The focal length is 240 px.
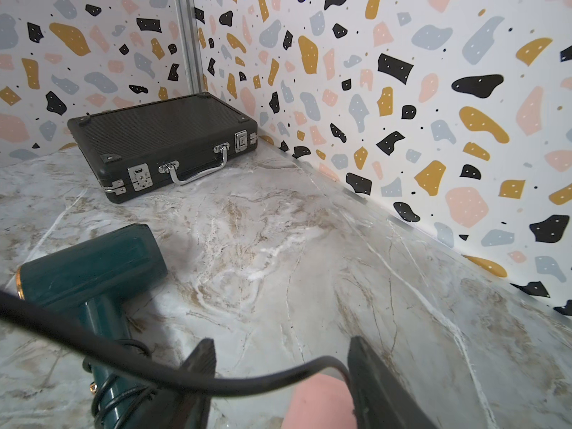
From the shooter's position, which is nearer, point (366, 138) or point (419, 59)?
point (419, 59)

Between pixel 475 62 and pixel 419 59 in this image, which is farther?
pixel 419 59

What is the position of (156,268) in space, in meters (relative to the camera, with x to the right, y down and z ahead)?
(-0.142, 0.055, 0.262)

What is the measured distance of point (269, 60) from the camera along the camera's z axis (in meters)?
0.500

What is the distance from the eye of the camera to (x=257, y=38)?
1.626ft

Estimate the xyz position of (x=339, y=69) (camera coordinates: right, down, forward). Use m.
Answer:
(0.092, -0.232, 0.413)

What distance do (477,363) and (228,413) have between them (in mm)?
267

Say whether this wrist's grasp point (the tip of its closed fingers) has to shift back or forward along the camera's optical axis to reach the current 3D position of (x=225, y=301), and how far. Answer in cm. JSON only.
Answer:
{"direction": "forward", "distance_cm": 19.5}

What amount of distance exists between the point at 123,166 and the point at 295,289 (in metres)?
0.306

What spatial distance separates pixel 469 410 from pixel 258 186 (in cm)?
38.8

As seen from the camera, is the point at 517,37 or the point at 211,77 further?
the point at 211,77

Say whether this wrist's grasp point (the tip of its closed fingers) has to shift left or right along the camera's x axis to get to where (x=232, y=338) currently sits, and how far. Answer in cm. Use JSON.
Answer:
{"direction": "left", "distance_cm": 5.8}

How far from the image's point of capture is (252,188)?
1.461 ft

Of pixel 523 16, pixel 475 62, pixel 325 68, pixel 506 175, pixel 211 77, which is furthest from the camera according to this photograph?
pixel 211 77

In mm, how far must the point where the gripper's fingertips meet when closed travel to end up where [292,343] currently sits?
188

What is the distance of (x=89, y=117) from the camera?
1.460ft

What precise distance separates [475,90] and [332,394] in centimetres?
36.5

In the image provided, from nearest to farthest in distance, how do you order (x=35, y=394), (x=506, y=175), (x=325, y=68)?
(x=35, y=394) < (x=506, y=175) < (x=325, y=68)

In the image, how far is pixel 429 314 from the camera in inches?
11.94

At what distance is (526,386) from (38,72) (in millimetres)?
877

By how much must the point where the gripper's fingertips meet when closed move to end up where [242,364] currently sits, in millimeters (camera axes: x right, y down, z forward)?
(-44, 92, 151)

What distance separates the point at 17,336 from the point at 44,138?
1.486 feet

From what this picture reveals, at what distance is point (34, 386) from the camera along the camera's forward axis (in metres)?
0.217

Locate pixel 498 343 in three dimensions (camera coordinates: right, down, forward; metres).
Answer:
(0.249, 0.140, 0.286)

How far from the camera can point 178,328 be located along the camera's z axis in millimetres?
264

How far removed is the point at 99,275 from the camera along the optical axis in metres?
0.233

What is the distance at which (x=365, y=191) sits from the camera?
1.573ft
